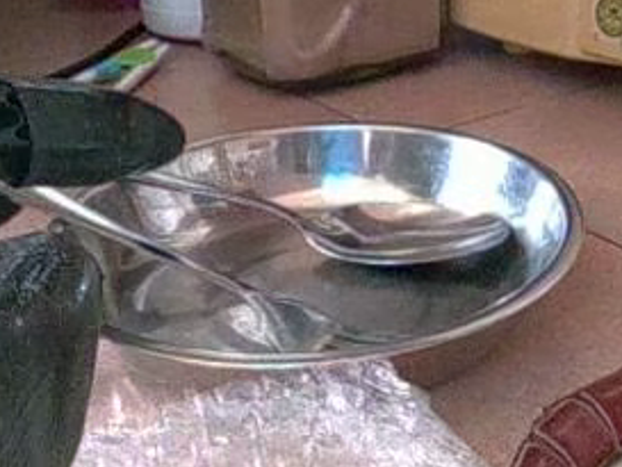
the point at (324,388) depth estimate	19.1 centimeters
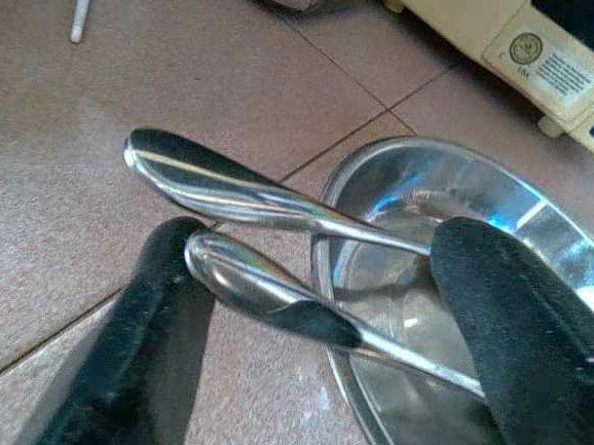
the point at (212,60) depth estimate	19.9 centimeters
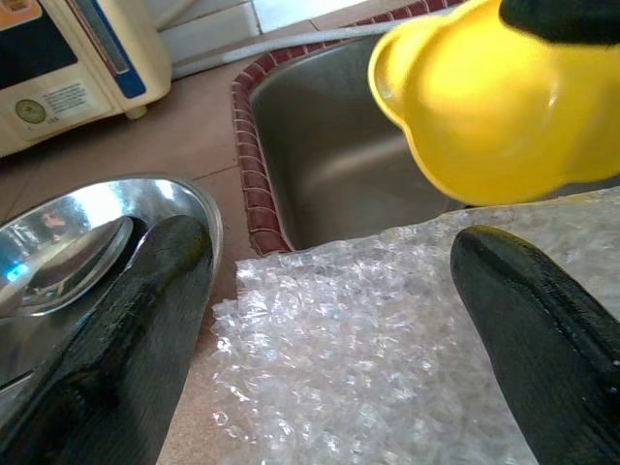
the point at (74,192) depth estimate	22.1 centimeters
